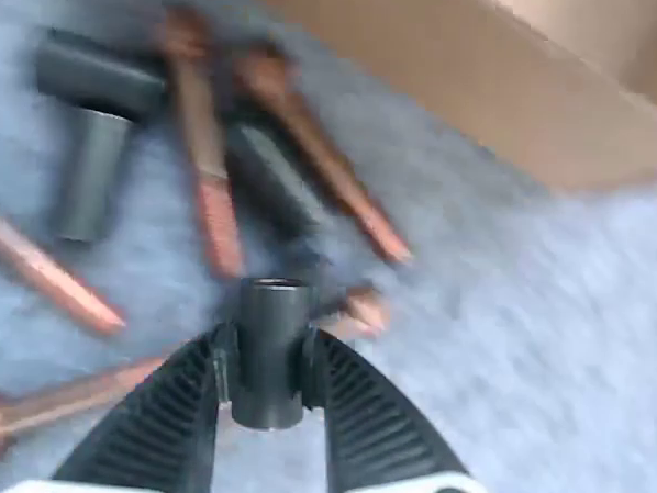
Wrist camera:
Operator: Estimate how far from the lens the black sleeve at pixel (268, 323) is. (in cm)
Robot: It's roughly 11.7 centimeters from the lens.
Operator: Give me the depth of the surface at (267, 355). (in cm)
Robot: The camera is 11.7 centimeters from the surface at (267, 355).
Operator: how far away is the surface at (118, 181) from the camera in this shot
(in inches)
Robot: Roughly 5.7 inches.
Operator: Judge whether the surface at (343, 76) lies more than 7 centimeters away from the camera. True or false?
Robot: true
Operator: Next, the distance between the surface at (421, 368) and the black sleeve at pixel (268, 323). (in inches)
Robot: ~2.3 inches
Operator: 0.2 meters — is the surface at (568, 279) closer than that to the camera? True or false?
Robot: true
